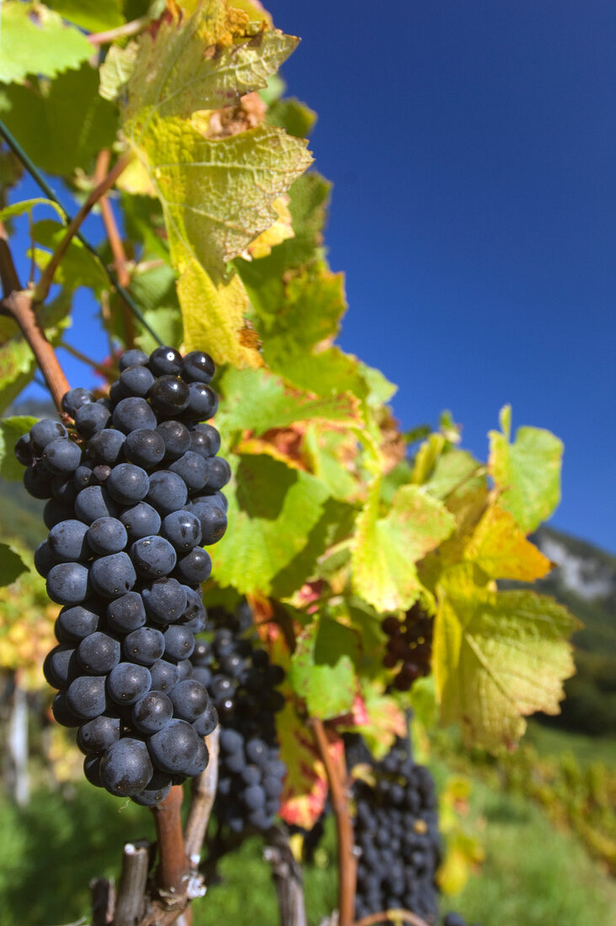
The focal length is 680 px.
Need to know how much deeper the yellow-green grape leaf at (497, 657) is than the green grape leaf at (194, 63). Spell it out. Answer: one hundred nine millimetres
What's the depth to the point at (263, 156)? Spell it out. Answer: two hundred twenty-six millimetres
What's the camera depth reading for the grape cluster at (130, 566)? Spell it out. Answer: two hundred millimetres
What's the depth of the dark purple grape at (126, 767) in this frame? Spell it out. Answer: one hundred eighty-three millimetres
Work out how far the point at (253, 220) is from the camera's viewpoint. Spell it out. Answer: two hundred twenty-eight millimetres
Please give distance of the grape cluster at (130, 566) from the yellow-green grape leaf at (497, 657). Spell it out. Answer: two hundred eight millimetres
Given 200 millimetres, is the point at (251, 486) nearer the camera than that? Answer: no
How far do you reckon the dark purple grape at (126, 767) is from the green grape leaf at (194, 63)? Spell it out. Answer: two hundred eighteen millimetres
